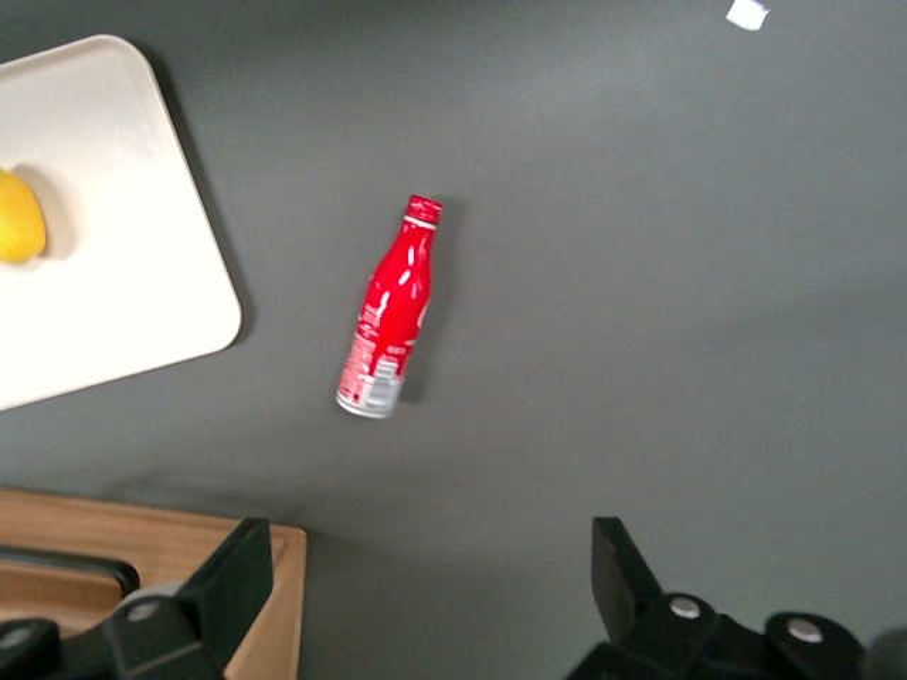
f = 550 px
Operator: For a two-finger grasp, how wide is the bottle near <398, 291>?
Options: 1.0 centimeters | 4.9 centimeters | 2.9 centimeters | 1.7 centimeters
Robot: 4.9 centimeters
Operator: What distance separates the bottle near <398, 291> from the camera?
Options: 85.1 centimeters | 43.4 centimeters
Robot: 43.4 centimeters
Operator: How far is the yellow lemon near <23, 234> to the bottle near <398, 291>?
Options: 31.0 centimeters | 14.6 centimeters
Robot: 31.0 centimeters
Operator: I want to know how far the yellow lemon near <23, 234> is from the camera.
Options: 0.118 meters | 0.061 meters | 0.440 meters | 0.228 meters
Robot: 0.440 meters
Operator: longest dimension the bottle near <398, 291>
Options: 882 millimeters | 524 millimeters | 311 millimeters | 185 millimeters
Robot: 185 millimeters
